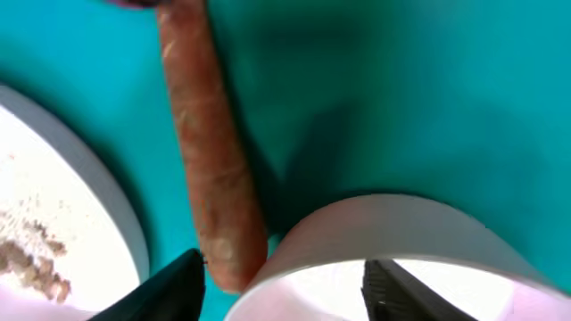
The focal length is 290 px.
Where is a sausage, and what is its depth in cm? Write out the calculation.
Position in the image: (227, 214)
Opposite edges: (181, 152), (237, 138)
Size in the image = √((237 - 181)² + (152 - 138)²) = 58 px
Physical size ≈ 2.0 cm
Depth = focal length × physical size / size in the image = 290 × 2.0 / 58 = 10.0 cm
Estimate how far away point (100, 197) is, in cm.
12.1
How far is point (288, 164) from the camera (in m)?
0.117
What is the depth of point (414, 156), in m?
0.105
